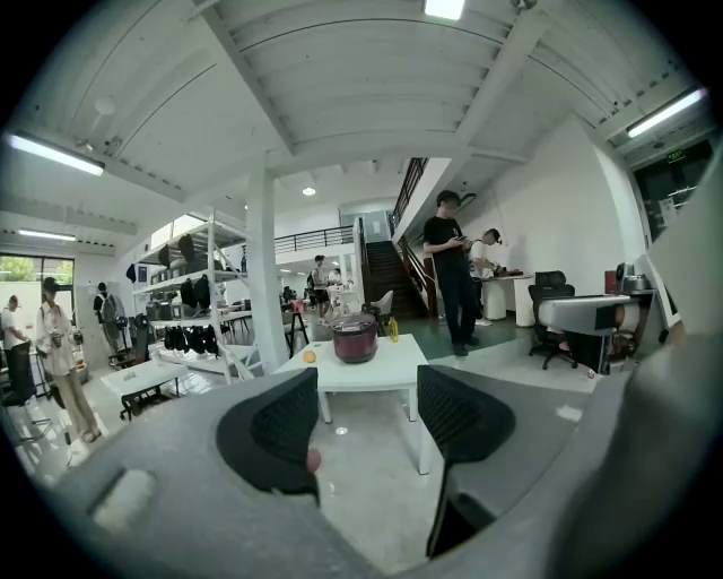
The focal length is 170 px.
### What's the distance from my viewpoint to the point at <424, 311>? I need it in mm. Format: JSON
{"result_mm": 3811}

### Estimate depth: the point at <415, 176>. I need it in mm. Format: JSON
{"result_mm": 3498}

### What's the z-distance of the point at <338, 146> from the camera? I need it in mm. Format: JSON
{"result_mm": 1563}

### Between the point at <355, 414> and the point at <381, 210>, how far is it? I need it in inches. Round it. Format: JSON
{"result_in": 273}

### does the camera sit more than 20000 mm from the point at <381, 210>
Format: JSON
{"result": false}

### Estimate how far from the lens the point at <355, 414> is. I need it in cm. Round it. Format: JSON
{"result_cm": 135}

